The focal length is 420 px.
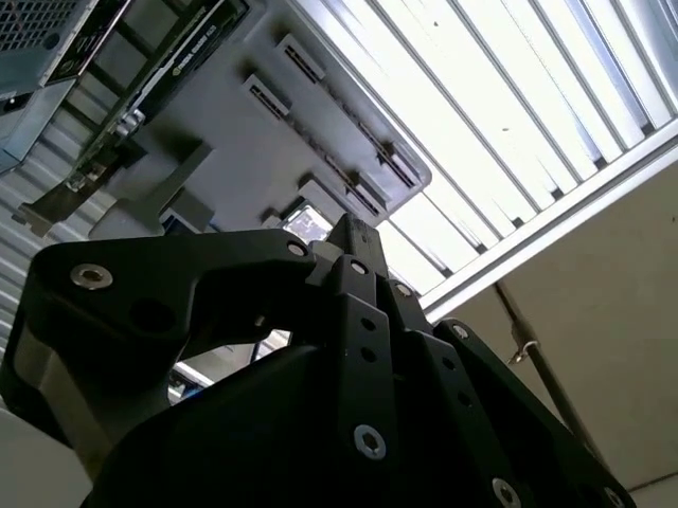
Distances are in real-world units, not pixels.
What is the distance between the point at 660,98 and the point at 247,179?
330mm

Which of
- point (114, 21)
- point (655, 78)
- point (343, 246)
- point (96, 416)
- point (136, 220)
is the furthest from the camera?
point (655, 78)

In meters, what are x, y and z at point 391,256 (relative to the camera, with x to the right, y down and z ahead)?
(0.050, 0.003, 0.395)

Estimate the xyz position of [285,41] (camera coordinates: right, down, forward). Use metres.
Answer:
(-0.034, -0.139, 0.275)

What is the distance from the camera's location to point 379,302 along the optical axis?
11.9cm

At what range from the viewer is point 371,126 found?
0.323 meters

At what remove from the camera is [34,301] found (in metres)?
0.069

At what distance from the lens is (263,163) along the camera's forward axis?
1.111ft

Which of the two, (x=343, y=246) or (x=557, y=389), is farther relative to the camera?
(x=557, y=389)

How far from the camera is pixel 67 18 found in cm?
23.3

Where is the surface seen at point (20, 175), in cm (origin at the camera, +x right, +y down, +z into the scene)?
(-27.2, -6.7, 35.6)

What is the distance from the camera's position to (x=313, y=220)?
35.4 cm

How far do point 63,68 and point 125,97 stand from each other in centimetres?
5.6

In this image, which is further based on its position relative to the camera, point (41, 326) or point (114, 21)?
point (114, 21)

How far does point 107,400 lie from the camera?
0.219 feet

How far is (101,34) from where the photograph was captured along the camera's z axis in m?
0.283

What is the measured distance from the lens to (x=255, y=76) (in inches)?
11.25

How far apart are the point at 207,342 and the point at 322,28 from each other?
264mm

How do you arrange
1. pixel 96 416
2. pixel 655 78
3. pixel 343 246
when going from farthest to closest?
pixel 655 78, pixel 343 246, pixel 96 416

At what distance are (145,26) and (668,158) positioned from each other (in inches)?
16.56

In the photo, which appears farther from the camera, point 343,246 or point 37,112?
point 37,112

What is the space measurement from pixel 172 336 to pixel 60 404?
0.83 inches

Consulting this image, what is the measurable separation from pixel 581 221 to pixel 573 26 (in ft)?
0.536
